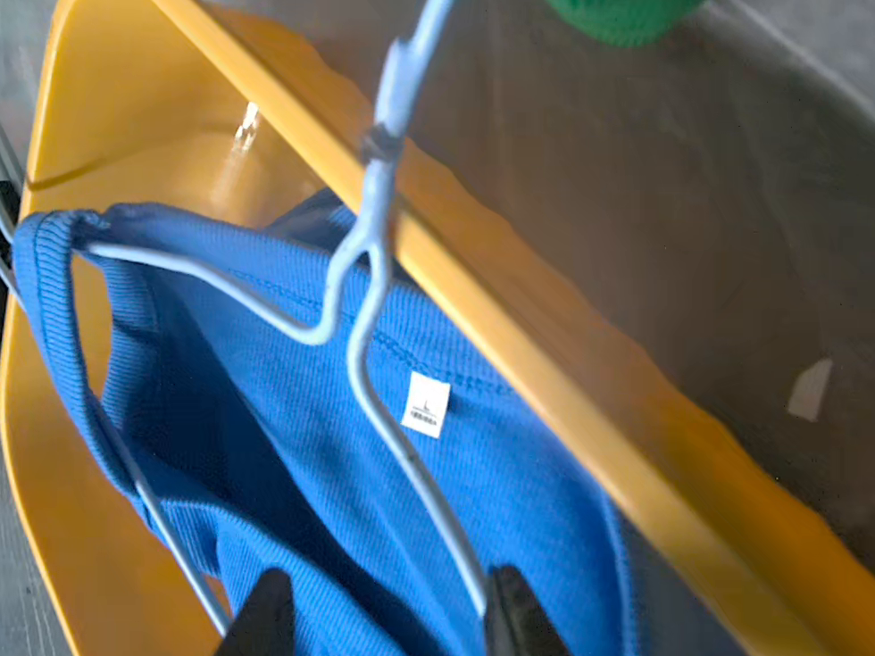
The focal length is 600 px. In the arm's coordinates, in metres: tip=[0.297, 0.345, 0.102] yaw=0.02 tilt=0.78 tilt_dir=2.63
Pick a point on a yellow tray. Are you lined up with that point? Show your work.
Yellow tray: at (161, 66)
Spot straight below the gripper: (592, 435)
Offset right in the picture ≈ -0.143 m
Offset up in the picture ≈ 0.102 m
Picture right, in the arm's axes = (cos(yaw), sin(yaw)) = (cos(0.02), sin(0.02)) = (1.000, 0.020)
Picture up, in the arm's axes = (-sin(yaw), cos(yaw)) = (-0.020, 1.000)
Move = offset right × picture right + offset up × picture up = -0.143 × (1.000, 0.020) + 0.102 × (-0.020, 1.000) = (-0.145, 0.099) m
New position = tip + move = (0.297, 0.345) + (-0.145, 0.099) = (0.152, 0.444) m
Length of the move = √((-0.145)² + 0.099²) = 0.176 m
Lined up (within 0.02 m)? 0.176 ≥ 0.02, so no
